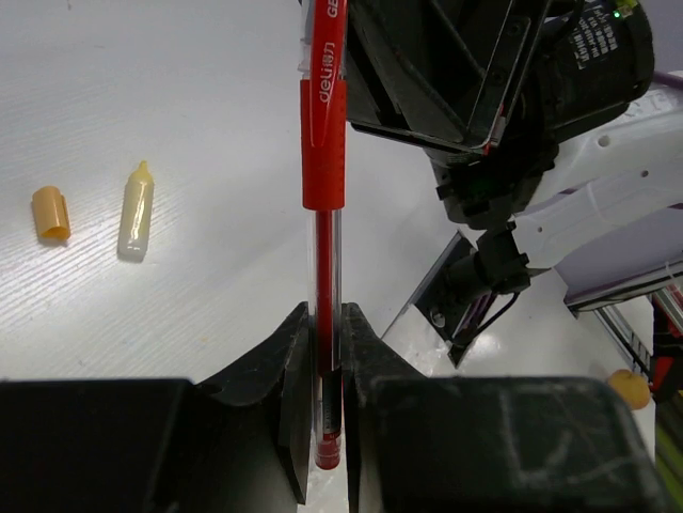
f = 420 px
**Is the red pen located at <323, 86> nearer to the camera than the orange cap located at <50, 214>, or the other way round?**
The red pen is nearer.

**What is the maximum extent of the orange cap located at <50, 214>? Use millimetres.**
About 43 mm, I think.

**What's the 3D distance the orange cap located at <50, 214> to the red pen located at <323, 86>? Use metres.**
~0.346 m

